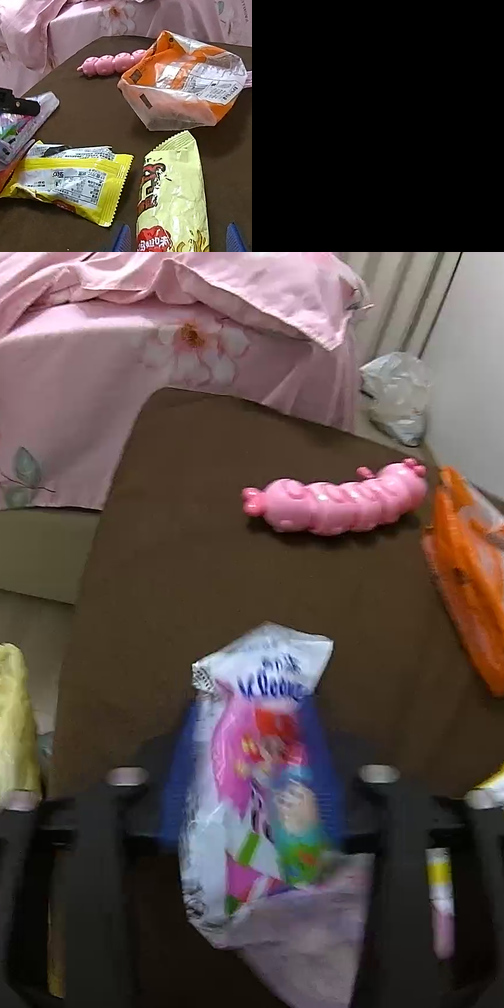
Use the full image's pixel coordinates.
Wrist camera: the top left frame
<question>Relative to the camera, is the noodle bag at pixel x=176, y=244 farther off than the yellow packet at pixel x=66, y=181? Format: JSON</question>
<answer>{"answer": false}</answer>
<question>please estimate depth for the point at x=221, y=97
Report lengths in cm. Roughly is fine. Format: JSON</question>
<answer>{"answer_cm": 23}</answer>
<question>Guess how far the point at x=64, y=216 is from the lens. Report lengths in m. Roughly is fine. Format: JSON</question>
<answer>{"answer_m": 0.20}</answer>
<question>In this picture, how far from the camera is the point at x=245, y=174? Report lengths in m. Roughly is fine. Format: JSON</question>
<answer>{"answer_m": 0.20}</answer>
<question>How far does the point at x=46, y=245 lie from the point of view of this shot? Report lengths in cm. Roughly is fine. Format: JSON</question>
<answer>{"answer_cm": 18}</answer>
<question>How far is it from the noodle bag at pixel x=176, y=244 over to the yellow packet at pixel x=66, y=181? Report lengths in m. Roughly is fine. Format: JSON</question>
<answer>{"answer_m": 0.11}</answer>
